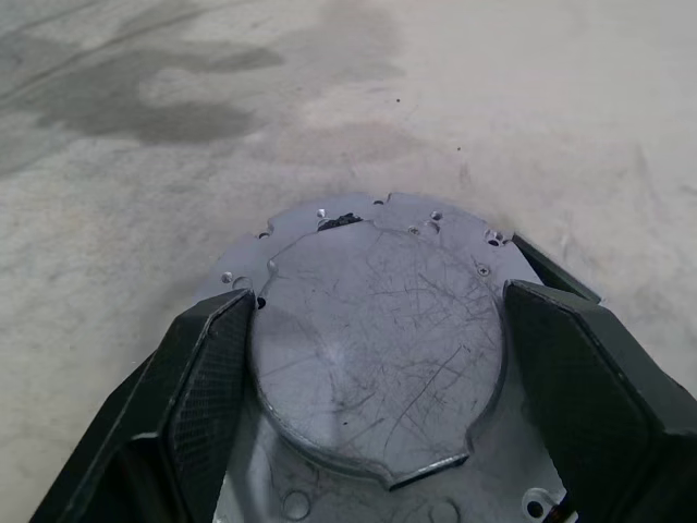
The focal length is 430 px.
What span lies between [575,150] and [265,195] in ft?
0.399

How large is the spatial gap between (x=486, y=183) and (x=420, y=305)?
0.267 feet

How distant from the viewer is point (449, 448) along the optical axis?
0.080 m

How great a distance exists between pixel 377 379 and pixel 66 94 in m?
0.215

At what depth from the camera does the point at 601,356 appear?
66 mm

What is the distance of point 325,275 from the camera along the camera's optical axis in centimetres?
10.6

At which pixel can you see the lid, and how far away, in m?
[376,328], 0.096 m

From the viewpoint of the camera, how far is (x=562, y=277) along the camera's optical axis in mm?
116

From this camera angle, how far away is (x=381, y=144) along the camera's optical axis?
0.179m

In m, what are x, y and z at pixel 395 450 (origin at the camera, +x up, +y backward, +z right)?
(-0.035, -0.079, 0.010)

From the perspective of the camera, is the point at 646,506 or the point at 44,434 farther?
the point at 44,434

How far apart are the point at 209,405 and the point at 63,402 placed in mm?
76

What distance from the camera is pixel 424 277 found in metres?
0.104

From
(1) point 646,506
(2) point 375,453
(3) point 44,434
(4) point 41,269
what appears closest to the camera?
(1) point 646,506

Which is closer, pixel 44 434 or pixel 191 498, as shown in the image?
pixel 191 498

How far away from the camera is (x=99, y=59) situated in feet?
0.732

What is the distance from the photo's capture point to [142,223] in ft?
0.531

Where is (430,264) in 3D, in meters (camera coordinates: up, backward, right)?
(-0.001, -0.106, 0.022)
